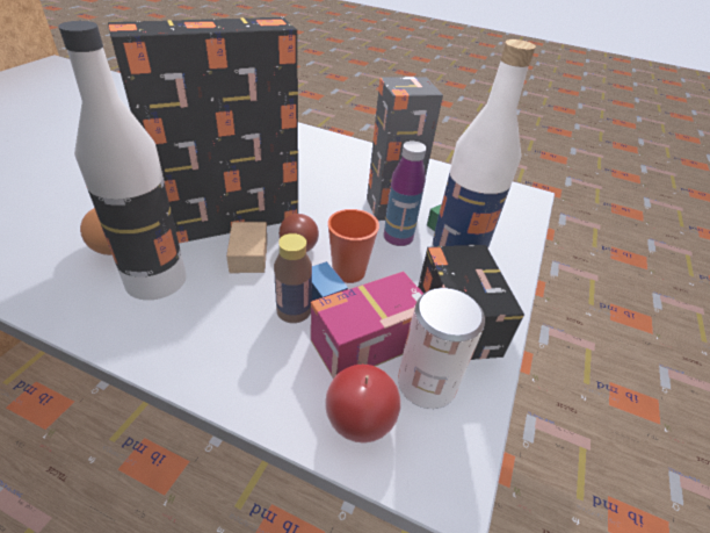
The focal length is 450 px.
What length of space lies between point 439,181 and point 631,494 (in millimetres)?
942

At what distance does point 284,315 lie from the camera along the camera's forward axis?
546 mm

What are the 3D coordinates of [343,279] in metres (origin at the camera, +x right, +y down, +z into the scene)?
(-0.015, 0.017, 0.608)

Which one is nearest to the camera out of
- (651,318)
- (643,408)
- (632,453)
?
(632,453)

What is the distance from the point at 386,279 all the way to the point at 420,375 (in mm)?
126

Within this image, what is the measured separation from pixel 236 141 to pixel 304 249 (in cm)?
19.4

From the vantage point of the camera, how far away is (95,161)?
0.437 meters

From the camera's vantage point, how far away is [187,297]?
1.873ft

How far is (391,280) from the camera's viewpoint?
0.525 metres

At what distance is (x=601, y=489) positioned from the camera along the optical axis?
3.667 feet

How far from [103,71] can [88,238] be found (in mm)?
245

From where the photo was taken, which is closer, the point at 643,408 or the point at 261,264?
the point at 261,264

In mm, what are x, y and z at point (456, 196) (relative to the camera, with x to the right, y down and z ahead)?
(123, -84, 547)

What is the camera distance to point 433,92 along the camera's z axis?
607mm

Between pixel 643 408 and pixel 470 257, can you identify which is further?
pixel 643 408

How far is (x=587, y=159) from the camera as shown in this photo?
245.1 centimetres

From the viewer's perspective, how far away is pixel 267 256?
641mm
